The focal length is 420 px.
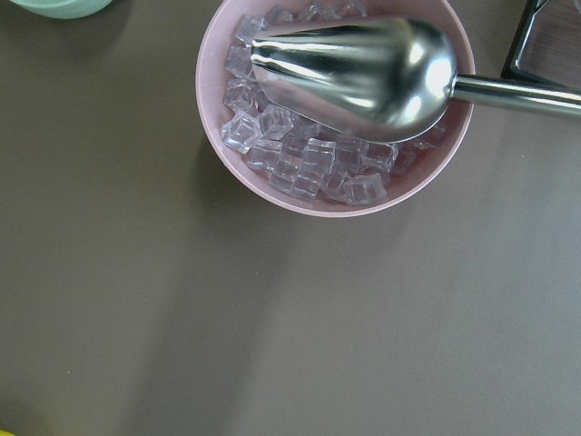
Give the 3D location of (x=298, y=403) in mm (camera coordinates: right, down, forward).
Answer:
(6, 165, 370)

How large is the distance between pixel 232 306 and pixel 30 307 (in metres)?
0.18

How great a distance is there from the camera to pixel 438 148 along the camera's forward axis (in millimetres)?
315

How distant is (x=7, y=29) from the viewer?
16.00 inches

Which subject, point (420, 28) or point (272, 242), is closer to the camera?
point (420, 28)

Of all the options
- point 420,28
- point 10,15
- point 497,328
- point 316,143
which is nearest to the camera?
point 420,28

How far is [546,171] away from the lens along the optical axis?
0.39 metres

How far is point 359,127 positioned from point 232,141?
3.93 inches

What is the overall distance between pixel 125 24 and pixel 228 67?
14.7cm

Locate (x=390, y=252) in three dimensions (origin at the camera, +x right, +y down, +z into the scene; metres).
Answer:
(0.090, 0.032, 0.381)

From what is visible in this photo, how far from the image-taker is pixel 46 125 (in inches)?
15.63

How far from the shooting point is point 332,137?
331 millimetres

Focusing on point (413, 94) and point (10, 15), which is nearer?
point (413, 94)

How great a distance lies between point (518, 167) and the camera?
38.6 centimetres

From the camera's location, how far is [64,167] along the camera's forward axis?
393mm

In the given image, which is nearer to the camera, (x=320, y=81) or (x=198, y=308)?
(x=320, y=81)

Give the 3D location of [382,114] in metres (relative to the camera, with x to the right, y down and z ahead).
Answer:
(0.063, -0.071, 0.292)

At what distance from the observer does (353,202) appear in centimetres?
32.2

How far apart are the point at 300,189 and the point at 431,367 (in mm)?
197

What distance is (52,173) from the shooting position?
39.3cm

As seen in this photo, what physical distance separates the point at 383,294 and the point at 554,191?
0.602 ft

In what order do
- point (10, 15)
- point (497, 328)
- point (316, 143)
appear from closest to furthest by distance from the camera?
point (316, 143) < point (497, 328) < point (10, 15)

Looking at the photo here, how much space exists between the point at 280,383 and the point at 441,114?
0.26 metres
